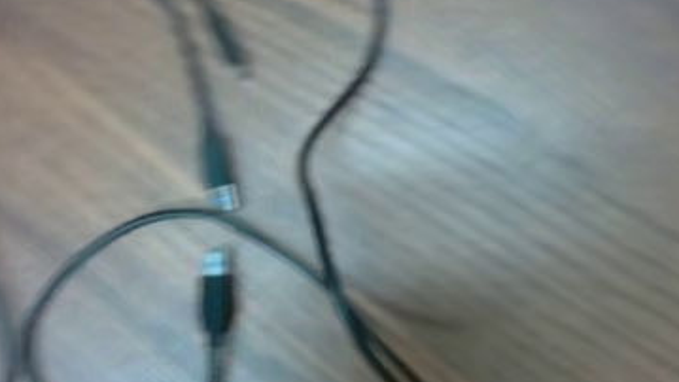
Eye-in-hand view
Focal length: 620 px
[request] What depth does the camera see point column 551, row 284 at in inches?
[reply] 12 in.
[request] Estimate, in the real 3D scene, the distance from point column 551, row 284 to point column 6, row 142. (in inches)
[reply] 12 in.
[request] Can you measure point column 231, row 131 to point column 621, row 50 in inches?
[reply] 8 in.
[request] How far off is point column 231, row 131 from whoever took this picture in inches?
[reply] 13 in.
